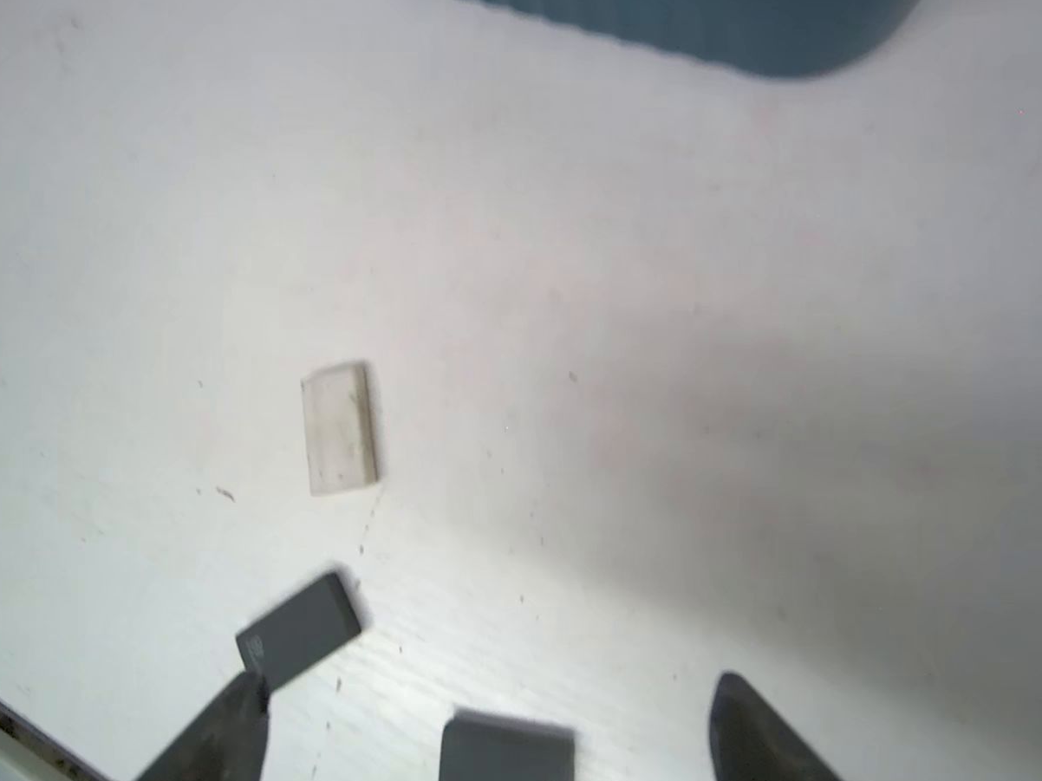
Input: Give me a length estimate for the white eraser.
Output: 46 mm.
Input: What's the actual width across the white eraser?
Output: 28 mm.
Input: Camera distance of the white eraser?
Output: 228 mm.
